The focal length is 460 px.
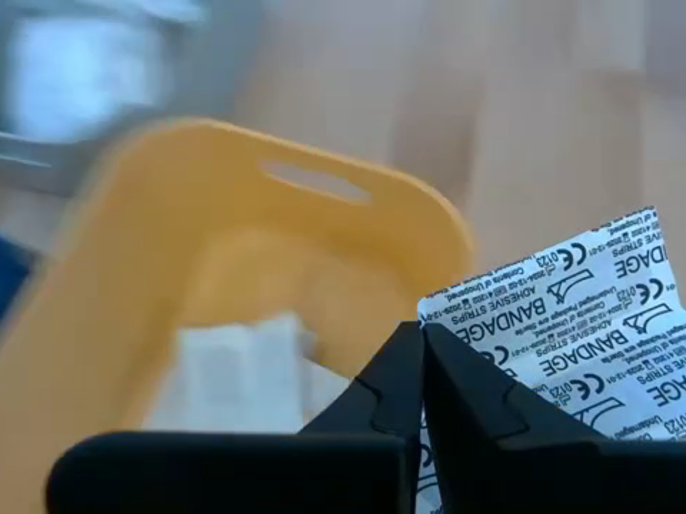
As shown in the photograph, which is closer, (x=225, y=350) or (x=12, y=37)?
(x=225, y=350)

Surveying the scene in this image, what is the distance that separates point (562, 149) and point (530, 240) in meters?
0.058

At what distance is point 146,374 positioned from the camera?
0.218 m

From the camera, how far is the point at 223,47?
27.1 cm

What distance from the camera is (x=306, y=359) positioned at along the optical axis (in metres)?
0.212

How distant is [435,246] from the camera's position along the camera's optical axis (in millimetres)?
190

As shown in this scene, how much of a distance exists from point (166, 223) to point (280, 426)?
0.348 feet

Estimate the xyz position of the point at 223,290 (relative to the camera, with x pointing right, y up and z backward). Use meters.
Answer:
(-0.059, -0.017, -0.236)

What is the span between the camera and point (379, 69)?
10.87 inches

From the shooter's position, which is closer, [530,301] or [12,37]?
[530,301]

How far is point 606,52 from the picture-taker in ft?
0.861

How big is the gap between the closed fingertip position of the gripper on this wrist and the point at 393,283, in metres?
0.118

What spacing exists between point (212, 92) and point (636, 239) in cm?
23.5

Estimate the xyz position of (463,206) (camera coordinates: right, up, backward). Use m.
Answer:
(0.064, 0.027, -0.242)

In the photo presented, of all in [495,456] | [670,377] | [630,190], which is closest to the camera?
[495,456]

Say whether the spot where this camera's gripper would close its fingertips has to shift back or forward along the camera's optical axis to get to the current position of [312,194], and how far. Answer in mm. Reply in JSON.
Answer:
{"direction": "forward", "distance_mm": 99}

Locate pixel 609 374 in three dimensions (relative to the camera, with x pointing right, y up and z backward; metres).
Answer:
(0.064, -0.028, -0.106)

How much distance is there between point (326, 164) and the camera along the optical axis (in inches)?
7.20

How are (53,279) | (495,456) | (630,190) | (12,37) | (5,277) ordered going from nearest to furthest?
(495,456) → (53,279) → (5,277) → (630,190) → (12,37)

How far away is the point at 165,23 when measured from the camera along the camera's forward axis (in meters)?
0.250

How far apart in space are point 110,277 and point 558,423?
0.615 ft

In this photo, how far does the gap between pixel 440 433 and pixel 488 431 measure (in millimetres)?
24

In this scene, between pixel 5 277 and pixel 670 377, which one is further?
pixel 5 277

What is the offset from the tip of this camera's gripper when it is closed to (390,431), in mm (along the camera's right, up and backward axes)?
(-12, -2, 50)

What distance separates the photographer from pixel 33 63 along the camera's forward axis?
0.247 metres

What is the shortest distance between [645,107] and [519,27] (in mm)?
88

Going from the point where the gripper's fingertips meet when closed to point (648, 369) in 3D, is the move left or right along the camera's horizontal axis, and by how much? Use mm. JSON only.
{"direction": "right", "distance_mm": 56}
